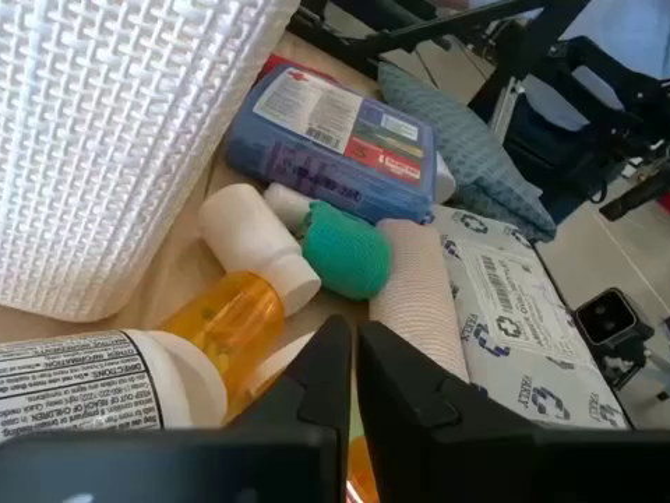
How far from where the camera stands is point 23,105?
13.3 centimetres

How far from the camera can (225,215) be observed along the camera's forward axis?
0.260 meters

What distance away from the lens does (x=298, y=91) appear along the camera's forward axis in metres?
0.400

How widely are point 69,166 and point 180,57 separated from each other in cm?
5.6

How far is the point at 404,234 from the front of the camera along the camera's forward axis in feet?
1.143

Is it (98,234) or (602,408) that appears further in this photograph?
(602,408)

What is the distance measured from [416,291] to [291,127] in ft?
0.510

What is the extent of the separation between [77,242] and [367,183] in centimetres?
23.0

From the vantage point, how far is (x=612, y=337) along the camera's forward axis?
52.3 cm

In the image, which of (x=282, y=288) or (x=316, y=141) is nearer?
(x=282, y=288)

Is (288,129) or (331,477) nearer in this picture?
(331,477)

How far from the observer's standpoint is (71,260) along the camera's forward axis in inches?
6.85

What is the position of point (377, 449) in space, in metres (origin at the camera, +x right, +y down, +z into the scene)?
(0.008, 0.036, 0.083)

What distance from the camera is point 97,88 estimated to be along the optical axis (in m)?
0.133

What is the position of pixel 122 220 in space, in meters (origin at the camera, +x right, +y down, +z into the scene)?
(-0.080, -0.012, 0.165)

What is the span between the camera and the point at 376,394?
3.26 inches

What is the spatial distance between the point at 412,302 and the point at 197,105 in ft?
0.638

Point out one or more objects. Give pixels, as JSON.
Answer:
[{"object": "pill bottle", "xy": [16, 384]}]
